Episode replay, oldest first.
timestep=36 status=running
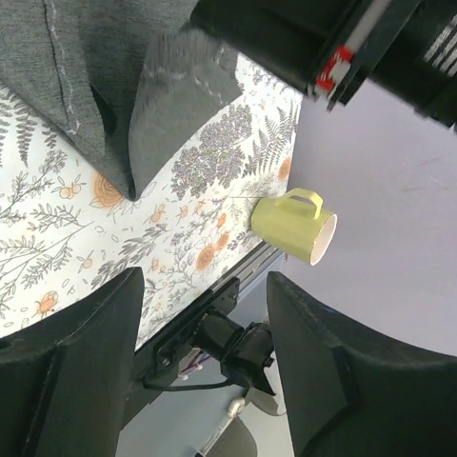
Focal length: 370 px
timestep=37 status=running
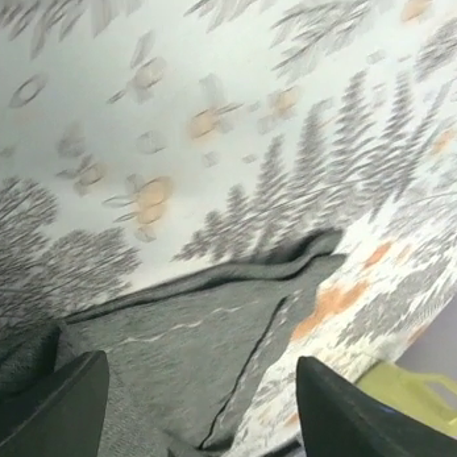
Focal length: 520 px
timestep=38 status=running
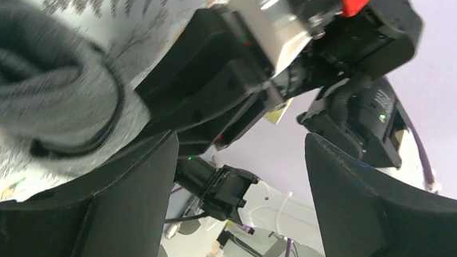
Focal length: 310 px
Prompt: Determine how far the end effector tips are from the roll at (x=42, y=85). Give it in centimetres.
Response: 8.6 cm in a straight line.

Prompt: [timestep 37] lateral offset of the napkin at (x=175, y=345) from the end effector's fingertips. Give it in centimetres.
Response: Probably 1.1 cm to the left.

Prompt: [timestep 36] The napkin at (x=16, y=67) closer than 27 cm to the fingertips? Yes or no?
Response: Yes

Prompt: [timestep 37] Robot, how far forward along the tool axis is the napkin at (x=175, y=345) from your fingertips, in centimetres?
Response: Something like 4.7 cm.

